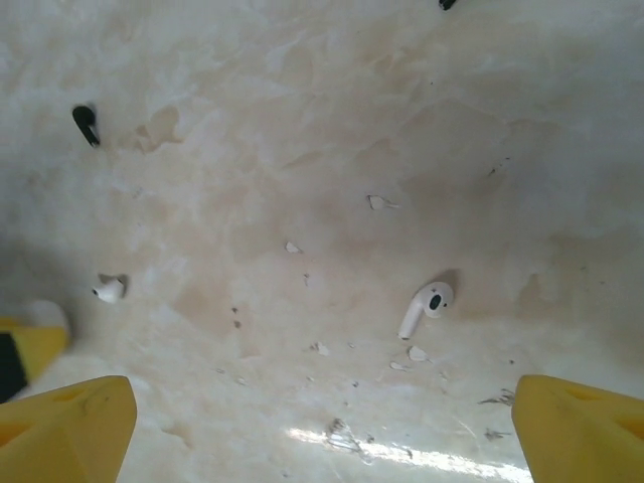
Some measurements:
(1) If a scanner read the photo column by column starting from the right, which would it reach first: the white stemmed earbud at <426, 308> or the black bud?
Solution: the white stemmed earbud
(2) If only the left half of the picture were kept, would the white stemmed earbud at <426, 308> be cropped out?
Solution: yes
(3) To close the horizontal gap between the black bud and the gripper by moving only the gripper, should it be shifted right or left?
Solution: left
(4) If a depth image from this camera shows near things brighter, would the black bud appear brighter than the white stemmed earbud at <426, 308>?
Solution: no
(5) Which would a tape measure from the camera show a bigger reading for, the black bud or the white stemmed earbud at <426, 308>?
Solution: the black bud
